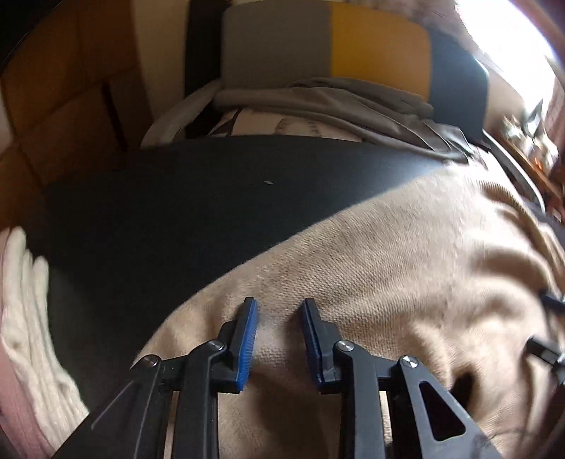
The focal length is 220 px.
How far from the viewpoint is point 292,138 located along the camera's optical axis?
233mm

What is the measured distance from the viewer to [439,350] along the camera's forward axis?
0.10 m

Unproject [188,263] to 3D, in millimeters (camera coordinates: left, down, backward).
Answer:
(60, 9, -138)

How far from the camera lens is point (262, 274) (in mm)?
129

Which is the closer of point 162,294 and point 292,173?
point 162,294

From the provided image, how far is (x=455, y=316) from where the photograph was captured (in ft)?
0.36

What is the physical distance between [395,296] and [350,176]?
124mm

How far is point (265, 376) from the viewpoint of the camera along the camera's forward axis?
9.9 centimetres

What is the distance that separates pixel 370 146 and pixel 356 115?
315mm

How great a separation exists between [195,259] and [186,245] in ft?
0.05

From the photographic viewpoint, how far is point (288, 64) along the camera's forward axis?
0.53 meters

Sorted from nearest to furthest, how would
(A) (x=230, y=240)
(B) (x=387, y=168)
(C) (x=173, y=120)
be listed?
(A) (x=230, y=240) → (B) (x=387, y=168) → (C) (x=173, y=120)

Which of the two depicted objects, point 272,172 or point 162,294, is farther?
point 272,172

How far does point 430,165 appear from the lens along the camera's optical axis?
216 millimetres

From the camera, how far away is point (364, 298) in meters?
0.12

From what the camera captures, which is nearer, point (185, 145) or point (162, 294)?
point (162, 294)

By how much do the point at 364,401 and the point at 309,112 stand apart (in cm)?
57.4

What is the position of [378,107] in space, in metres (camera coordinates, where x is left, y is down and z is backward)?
(-0.289, -0.406, -0.474)

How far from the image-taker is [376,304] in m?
0.11

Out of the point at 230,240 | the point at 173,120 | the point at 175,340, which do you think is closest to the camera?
the point at 175,340

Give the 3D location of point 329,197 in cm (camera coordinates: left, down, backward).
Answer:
(-4.4, -4.3, -17.4)

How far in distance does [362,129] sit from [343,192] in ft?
1.27
